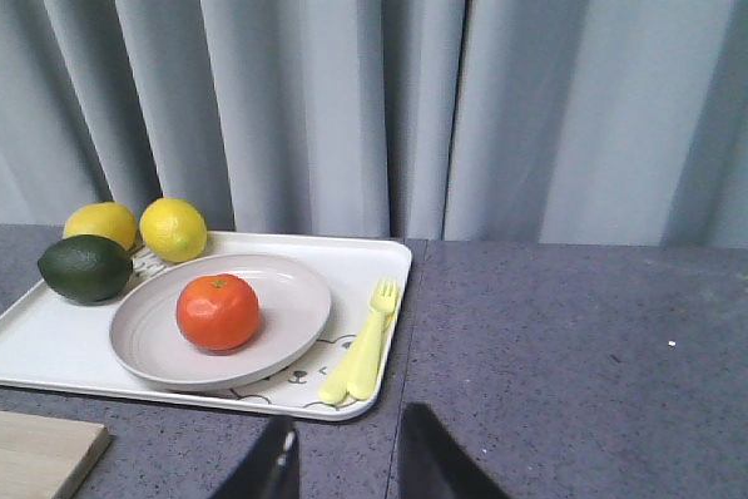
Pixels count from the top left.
Seen from the wrist camera, the wooden cutting board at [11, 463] is offset from the fingertips by 23.6 cm left.
The remaining forward travel before the fingers are even with the wooden cutting board is 26.4 cm.
